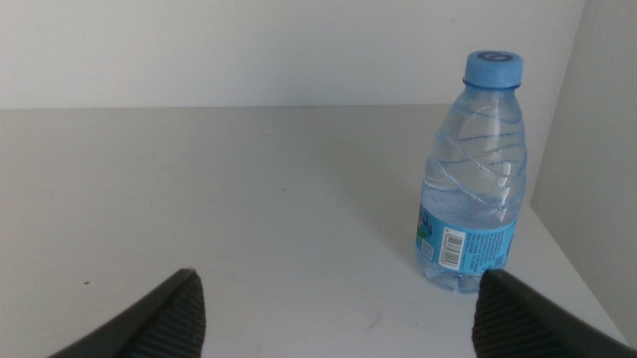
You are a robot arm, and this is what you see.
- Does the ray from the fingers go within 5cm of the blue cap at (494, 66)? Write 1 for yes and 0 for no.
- 0
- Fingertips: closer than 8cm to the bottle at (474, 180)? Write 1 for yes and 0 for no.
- 0
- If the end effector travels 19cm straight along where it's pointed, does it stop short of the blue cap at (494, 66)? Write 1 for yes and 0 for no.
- 0
